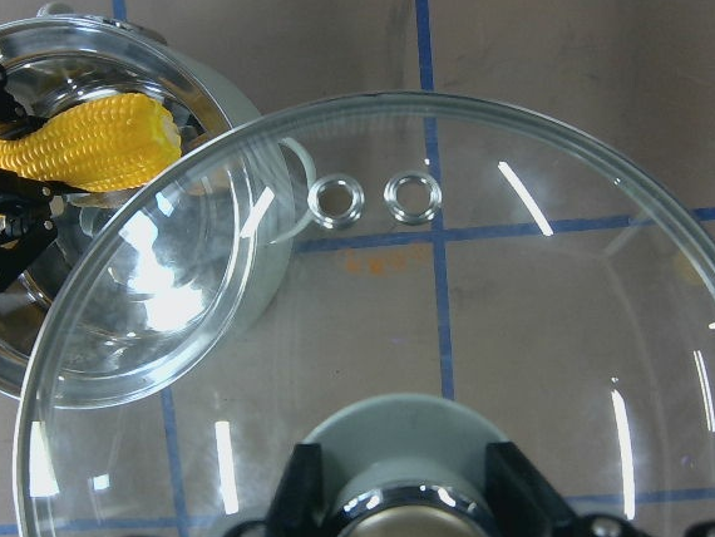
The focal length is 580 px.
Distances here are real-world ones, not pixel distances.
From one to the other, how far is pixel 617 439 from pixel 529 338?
0.11 m

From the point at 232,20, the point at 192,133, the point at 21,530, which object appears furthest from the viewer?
the point at 232,20

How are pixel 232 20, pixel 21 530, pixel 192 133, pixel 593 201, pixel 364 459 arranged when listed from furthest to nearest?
pixel 232 20
pixel 593 201
pixel 192 133
pixel 21 530
pixel 364 459

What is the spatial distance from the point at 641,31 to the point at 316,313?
0.33m

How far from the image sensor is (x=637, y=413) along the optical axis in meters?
0.46

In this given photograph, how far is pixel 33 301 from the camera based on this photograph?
0.43 meters

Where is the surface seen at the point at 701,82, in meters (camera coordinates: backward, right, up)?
(-0.442, 0.268, 0.145)

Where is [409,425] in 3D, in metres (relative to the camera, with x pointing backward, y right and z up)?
(-0.150, 0.013, -0.040)

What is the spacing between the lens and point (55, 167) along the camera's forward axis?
34.6 cm

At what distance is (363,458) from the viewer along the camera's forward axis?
147 mm

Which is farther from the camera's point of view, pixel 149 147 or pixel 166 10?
pixel 166 10

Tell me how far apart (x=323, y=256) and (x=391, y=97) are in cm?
24.9

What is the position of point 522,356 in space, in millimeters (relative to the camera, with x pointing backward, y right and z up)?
(-464, 132, -71)

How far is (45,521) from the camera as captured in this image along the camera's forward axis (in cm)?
19.4

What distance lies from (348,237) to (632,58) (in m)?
0.26

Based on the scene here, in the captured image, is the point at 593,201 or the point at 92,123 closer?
the point at 92,123

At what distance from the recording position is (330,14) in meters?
0.45

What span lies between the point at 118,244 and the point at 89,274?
0.54 inches

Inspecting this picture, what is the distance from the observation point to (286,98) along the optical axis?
1.527 feet

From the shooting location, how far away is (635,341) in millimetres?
432

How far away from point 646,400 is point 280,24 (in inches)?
16.19

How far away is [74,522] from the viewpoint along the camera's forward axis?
20.4cm

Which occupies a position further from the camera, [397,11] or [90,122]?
[397,11]
